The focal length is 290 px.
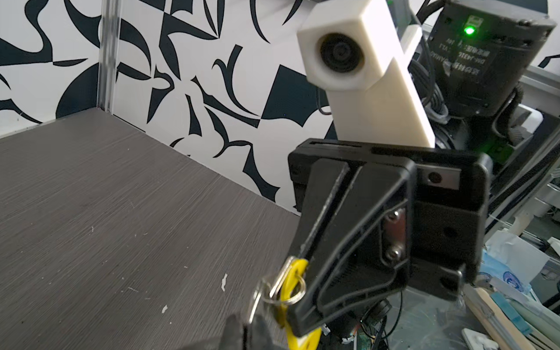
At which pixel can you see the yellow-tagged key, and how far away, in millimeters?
[300,342], 129 millimeters

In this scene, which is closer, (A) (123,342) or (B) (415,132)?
(B) (415,132)

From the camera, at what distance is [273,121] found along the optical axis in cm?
74.7

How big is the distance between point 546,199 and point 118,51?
105.5cm

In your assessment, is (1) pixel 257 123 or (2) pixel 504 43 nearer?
(2) pixel 504 43

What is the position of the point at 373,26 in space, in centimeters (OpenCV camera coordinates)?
(3.4, -5.3, 11.5)

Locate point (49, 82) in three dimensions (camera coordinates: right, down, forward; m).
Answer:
(-0.569, -0.215, 0.647)

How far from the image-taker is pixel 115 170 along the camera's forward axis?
2.024ft

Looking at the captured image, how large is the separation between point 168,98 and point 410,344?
30.20 inches

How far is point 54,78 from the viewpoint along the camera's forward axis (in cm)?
65.6

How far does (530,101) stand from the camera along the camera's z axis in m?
0.613

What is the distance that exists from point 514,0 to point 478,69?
1.729ft

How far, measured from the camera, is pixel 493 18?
6.84 inches

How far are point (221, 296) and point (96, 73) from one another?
2.281 feet

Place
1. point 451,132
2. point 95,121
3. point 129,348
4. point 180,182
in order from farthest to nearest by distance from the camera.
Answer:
point 95,121
point 180,182
point 129,348
point 451,132

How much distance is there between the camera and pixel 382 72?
0.122 m

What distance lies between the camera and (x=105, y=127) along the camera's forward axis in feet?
2.399

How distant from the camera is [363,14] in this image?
11.1 cm
